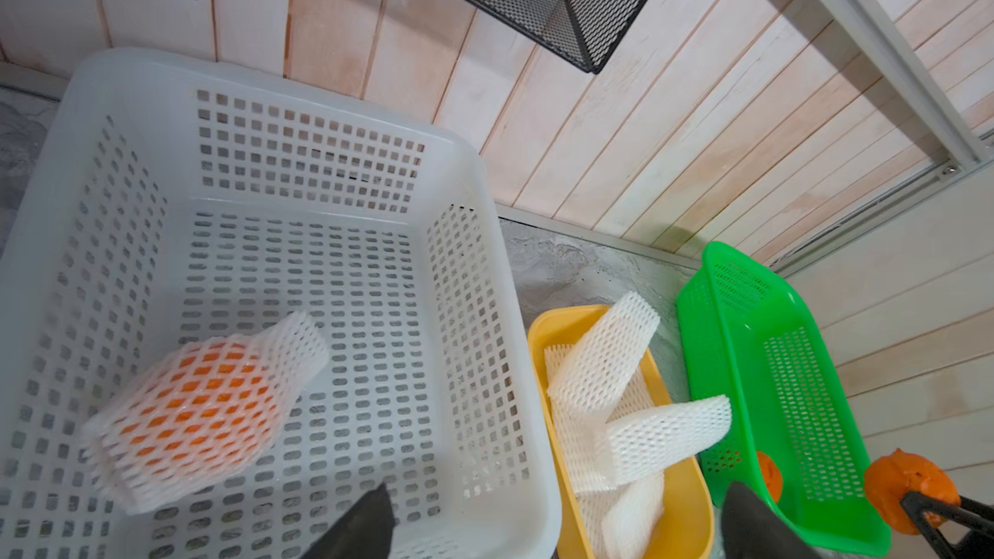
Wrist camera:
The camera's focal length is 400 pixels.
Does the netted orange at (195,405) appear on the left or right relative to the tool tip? left
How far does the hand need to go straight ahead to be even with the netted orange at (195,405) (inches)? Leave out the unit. 4
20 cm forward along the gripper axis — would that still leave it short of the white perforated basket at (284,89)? yep
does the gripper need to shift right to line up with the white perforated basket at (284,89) nope
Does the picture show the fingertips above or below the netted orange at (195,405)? below
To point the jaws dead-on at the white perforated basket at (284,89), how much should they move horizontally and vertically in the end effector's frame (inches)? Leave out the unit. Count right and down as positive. -8, -3
